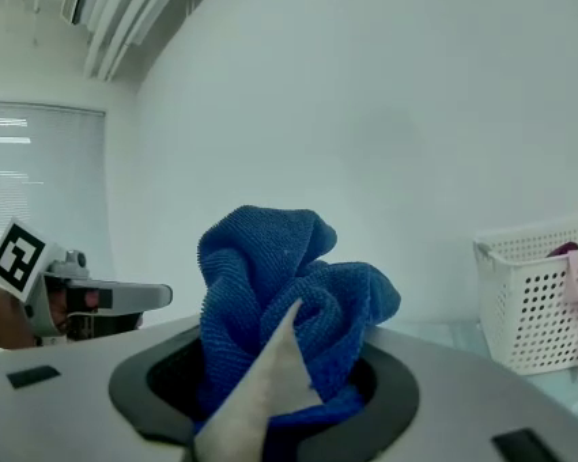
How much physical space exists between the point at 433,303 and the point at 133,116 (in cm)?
248.7

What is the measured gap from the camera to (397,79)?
1.462 ft

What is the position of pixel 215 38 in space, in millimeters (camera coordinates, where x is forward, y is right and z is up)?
(783, -368, 1032)

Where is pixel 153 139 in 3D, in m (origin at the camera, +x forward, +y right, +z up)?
(1.235, -1.005, 0.676)

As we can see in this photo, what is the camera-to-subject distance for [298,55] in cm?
57.8

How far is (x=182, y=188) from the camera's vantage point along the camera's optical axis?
104.1 cm

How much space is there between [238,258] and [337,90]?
25.54 inches

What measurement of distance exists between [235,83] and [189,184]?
564 mm

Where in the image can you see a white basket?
[567,290]

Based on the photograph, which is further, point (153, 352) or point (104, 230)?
point (104, 230)

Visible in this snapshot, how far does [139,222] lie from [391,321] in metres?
1.819

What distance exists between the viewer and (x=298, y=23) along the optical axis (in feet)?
1.795

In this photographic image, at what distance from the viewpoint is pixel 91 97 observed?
1136 mm

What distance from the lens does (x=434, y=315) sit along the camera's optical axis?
48.8cm

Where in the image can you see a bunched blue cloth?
[282,290]

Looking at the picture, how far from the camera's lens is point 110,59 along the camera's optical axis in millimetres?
1020

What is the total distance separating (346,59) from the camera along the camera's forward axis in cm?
50.2

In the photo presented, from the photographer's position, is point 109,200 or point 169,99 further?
point 109,200
